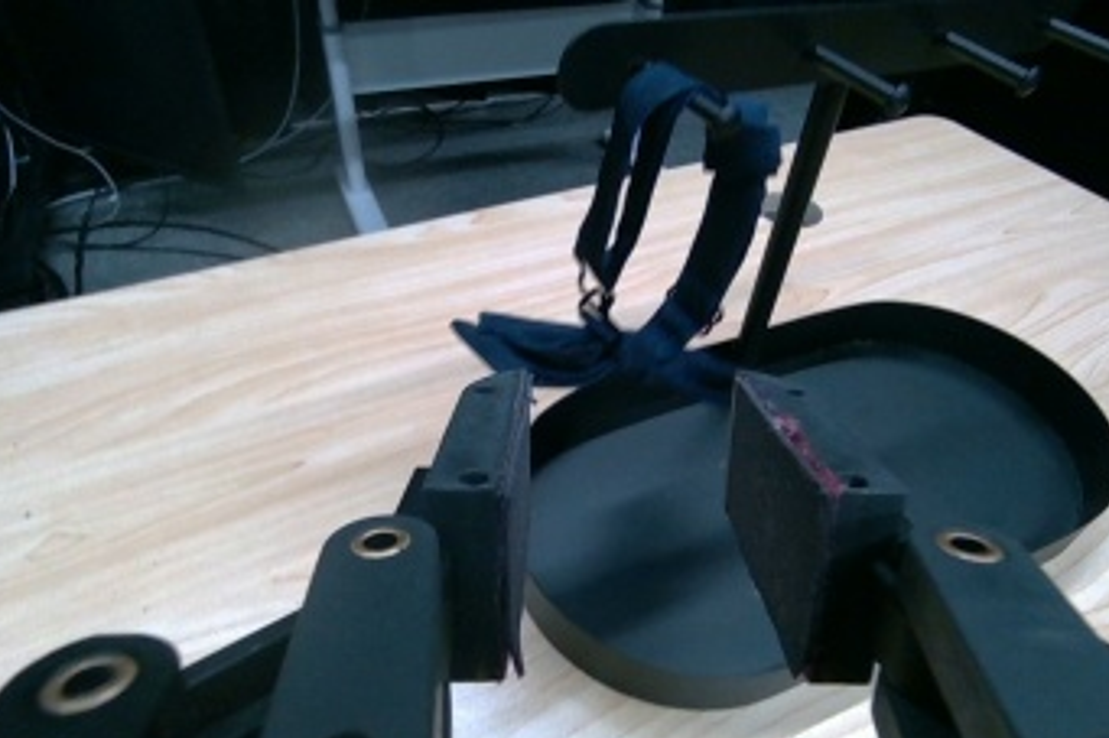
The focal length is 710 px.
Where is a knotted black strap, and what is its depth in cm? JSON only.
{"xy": [570, 355], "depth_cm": 22.4}
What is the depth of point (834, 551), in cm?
7.3
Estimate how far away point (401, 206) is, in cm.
164.1
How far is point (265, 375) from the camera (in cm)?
36.8
